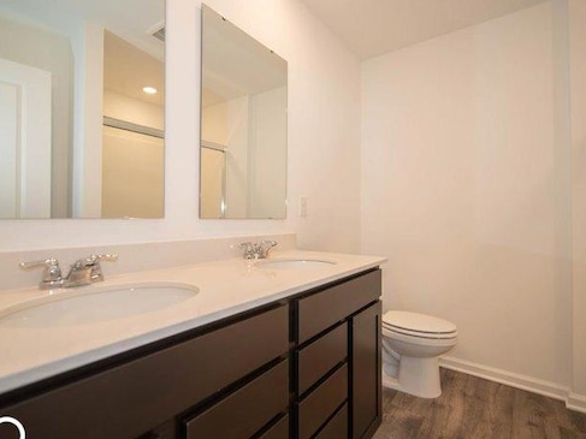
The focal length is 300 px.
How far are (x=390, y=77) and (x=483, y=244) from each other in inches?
57.6

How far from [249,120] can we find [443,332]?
158cm

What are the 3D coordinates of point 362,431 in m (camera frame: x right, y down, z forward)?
(0.29, 0.89, 1.28)

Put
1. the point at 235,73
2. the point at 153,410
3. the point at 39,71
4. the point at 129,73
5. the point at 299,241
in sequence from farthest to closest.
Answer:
the point at 299,241 > the point at 235,73 > the point at 129,73 > the point at 39,71 > the point at 153,410

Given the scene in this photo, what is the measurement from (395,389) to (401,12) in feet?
8.00

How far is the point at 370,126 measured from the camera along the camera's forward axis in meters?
2.53

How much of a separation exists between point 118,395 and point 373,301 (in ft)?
3.62

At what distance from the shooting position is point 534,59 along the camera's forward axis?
194cm

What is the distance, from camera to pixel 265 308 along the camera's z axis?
2.59 feet

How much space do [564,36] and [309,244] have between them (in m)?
2.00

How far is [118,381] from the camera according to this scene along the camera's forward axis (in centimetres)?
47

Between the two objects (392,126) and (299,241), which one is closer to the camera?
(299,241)

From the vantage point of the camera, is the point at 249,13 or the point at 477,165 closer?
the point at 249,13

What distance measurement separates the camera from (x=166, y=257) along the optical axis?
1.09m

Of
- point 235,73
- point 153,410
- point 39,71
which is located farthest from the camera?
point 235,73

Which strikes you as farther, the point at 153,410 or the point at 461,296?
the point at 461,296

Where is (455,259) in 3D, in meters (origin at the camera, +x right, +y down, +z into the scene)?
(1.16, 0.28, 2.19)

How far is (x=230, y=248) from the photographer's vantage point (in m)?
1.35

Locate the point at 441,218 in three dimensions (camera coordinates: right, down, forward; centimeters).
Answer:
(109, -1, 224)

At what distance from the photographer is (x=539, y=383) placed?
191 cm

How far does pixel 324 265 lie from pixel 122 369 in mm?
982

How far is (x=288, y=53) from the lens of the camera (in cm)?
176

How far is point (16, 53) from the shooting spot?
2.63 ft
